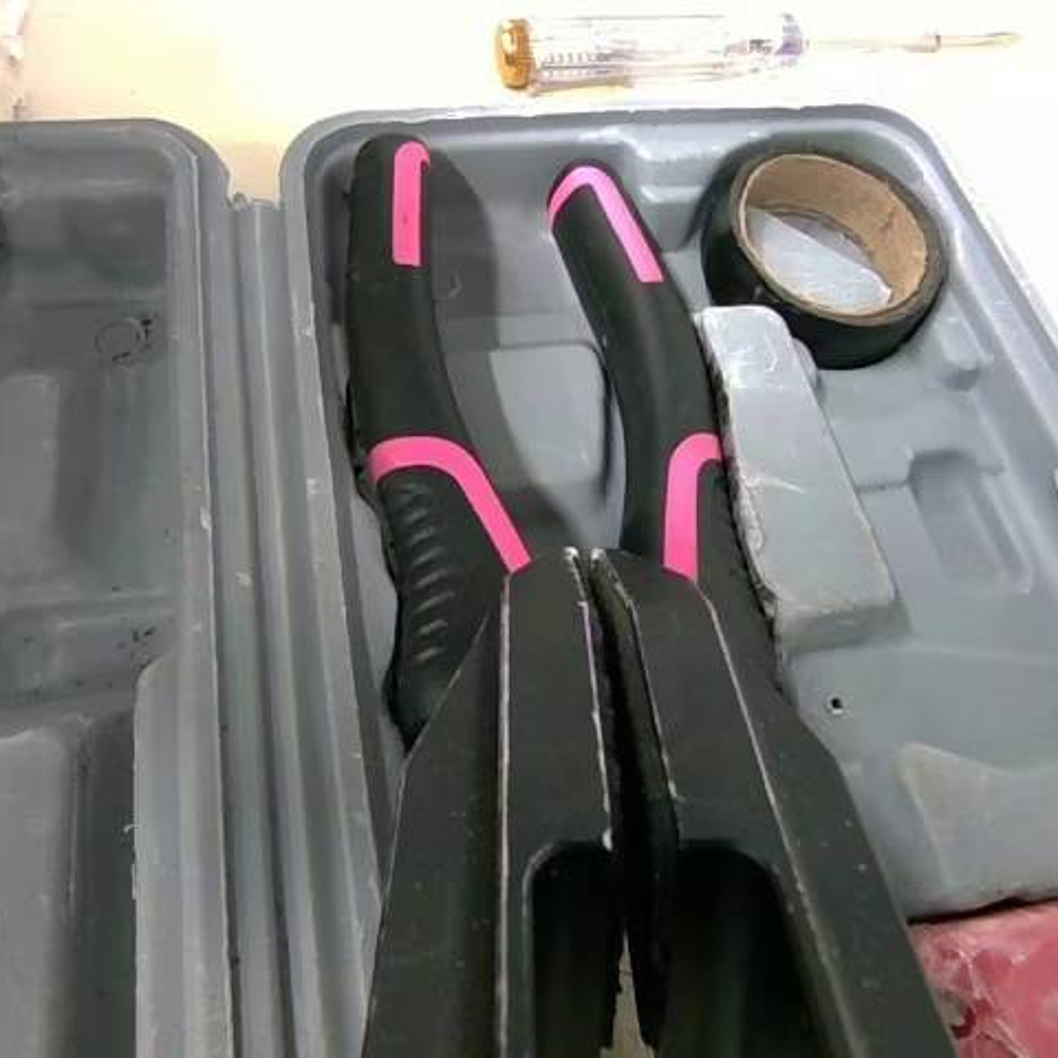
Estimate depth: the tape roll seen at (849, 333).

around 135 millimeters

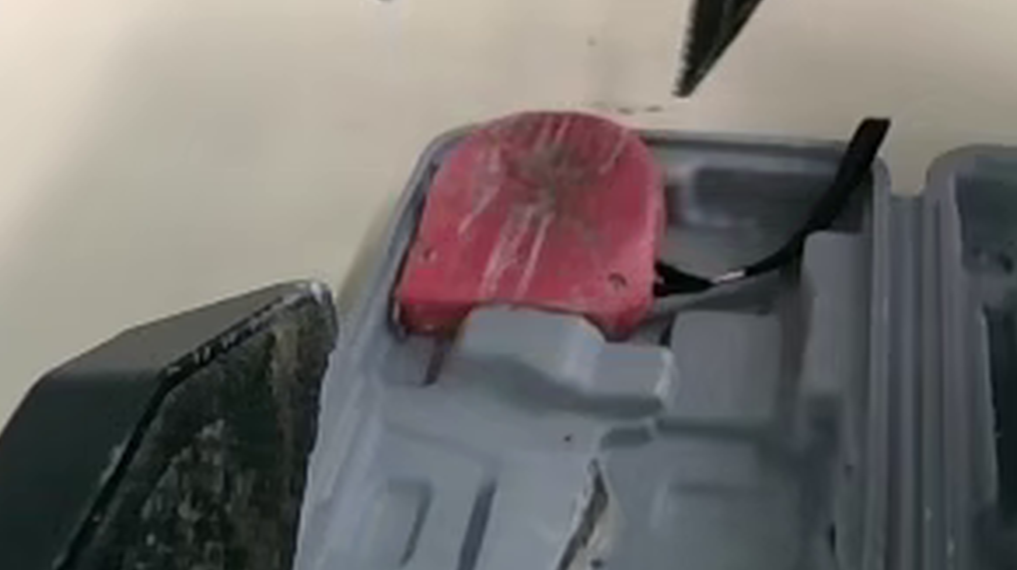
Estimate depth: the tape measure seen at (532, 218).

around 311 millimeters

